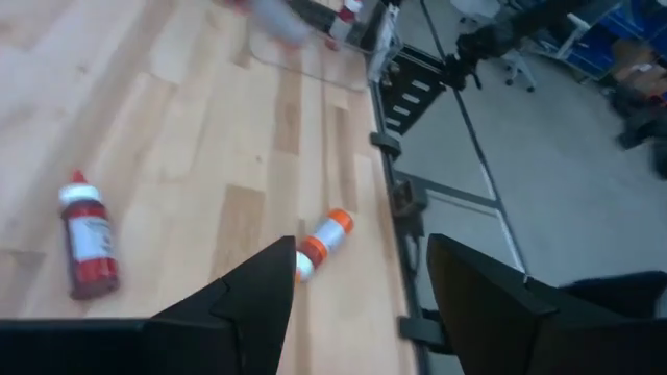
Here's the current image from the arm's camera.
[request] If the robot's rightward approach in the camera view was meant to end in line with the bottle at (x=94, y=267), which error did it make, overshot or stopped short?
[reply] overshot
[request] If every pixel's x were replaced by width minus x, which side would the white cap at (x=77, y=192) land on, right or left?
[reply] right
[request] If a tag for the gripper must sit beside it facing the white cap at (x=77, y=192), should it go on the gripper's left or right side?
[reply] left
